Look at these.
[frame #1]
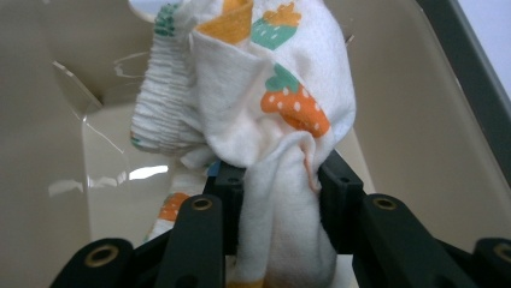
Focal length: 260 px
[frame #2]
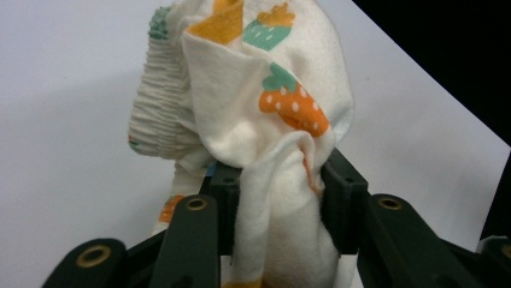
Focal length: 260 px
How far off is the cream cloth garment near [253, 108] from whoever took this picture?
approx. 8.5 cm
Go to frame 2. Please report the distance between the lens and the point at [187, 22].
approx. 8.5 cm
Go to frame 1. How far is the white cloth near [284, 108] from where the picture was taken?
approx. 8.4 cm
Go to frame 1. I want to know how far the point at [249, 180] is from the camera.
approx. 7.9 cm
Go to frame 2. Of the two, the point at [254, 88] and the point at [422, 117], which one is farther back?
the point at [422, 117]
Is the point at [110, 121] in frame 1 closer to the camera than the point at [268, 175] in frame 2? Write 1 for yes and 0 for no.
0
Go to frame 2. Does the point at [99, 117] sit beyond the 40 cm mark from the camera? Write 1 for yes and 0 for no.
0
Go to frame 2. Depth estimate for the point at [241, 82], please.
approx. 8.2 cm
